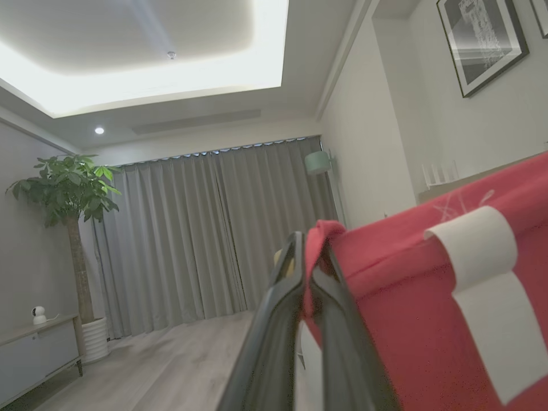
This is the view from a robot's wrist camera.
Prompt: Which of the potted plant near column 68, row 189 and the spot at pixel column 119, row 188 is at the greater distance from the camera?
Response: the spot at pixel column 119, row 188

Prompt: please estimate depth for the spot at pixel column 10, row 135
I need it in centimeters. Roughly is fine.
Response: approximately 256 cm

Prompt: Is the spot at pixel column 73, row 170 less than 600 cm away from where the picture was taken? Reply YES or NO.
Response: YES

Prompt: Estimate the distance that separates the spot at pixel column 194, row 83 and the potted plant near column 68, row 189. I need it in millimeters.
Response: approximately 1511 mm

